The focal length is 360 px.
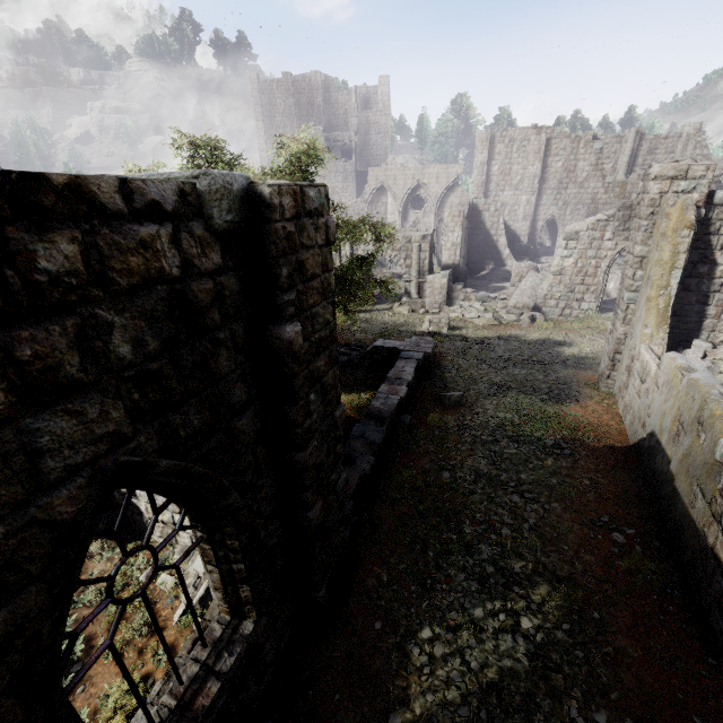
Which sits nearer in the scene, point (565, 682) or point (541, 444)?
point (565, 682)

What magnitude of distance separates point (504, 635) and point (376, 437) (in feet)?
15.7

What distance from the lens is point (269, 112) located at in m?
54.6

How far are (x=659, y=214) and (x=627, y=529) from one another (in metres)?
9.04

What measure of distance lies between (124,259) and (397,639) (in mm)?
6435

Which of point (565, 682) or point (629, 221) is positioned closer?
point (565, 682)

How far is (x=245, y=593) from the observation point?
436 centimetres

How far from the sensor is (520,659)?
5.46 m

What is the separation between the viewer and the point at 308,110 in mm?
54250

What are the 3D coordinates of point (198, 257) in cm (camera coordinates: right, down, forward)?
(-135, -87, 300)

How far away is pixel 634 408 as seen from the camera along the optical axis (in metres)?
10.4

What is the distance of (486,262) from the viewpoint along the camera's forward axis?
31031mm

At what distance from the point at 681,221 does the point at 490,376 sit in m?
7.36

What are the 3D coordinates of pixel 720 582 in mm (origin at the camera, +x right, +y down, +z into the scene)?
(5531, 3405, 5574)

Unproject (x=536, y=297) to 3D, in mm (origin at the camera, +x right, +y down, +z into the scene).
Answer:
(10486, -3835, 21719)

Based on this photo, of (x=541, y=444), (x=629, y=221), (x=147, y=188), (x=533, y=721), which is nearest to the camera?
(x=147, y=188)

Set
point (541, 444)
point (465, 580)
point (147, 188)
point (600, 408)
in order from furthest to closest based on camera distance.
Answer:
1. point (600, 408)
2. point (541, 444)
3. point (465, 580)
4. point (147, 188)

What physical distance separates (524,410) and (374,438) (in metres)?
5.77

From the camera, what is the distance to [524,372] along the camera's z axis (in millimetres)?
14828

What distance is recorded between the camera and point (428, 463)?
9.72 meters

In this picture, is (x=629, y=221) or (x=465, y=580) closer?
(x=465, y=580)

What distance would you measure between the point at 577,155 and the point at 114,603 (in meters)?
43.3

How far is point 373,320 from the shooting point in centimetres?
2270
